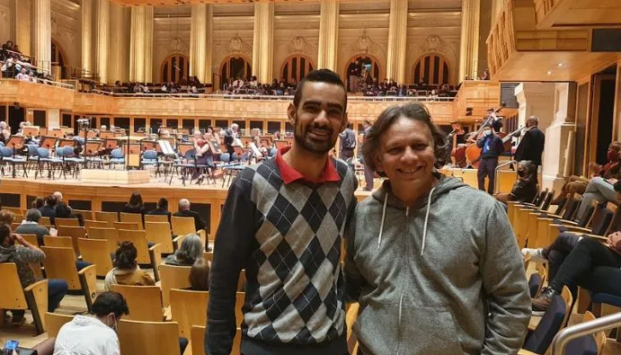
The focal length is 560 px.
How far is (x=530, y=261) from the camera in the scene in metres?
5.21

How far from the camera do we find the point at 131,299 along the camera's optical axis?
12.8ft

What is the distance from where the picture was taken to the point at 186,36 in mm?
28261

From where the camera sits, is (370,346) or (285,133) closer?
(370,346)

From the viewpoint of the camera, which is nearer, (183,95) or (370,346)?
(370,346)

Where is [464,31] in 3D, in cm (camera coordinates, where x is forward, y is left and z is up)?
(2423, -664, 633)

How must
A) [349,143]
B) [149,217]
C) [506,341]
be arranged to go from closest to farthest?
[506,341] < [149,217] < [349,143]

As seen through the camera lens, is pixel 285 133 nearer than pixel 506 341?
No

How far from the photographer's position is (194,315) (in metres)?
3.58

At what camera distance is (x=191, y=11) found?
2764 centimetres

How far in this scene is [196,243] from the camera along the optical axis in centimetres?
457

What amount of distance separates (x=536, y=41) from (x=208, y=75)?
21.8 meters

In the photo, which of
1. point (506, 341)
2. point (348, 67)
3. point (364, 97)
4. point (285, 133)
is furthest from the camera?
point (348, 67)

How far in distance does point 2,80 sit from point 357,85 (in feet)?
46.9

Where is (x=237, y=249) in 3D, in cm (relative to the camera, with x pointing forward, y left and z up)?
(159, 21, -21)

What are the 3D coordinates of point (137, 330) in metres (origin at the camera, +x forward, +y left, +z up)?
(3.03, 0.95, -0.84)

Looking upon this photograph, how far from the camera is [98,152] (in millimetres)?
13298

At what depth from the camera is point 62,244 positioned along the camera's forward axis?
552 centimetres

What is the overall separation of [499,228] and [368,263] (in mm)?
360

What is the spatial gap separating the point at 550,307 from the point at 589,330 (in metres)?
1.43

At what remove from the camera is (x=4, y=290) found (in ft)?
14.5

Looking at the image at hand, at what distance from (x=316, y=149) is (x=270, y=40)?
85.4 feet

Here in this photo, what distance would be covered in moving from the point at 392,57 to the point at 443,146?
2474 cm
